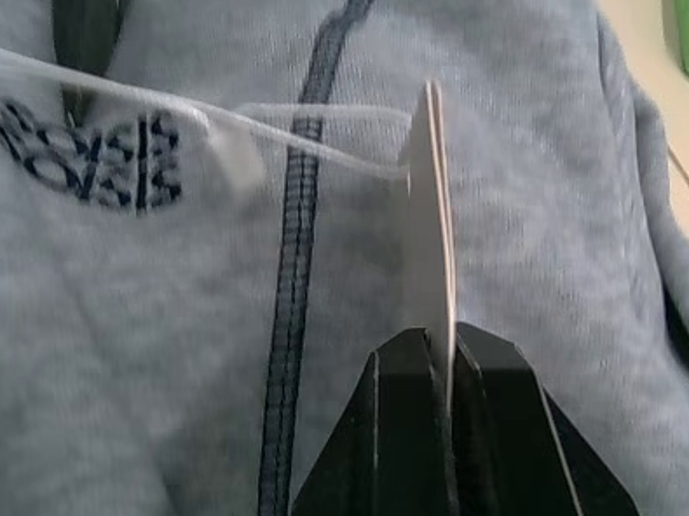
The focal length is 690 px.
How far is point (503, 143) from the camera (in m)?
0.147
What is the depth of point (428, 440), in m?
0.068
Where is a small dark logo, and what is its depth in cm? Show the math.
Location: (122, 166)
Opposite edges: (9, 151), (176, 163)
Size in the image = sqrt((176 - 9)**2 + (163 - 151)**2) = 167 px
True size ~ 3.1 cm
Depth = focal length * true size / size in the image = 690 * 3.1 / 167 = 12.8 cm
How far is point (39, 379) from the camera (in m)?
0.100
